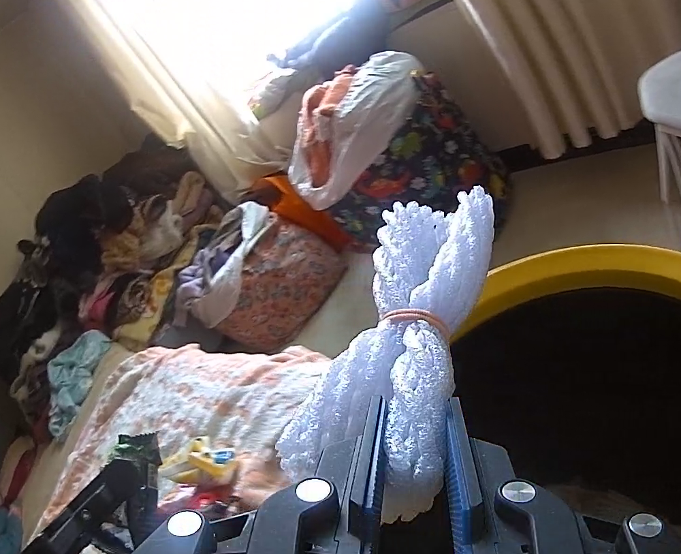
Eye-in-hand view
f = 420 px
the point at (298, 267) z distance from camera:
152 cm
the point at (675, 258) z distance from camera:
18 cm
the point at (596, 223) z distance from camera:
94 cm
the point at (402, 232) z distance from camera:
18 cm
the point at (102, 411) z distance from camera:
75 cm
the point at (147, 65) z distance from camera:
151 cm
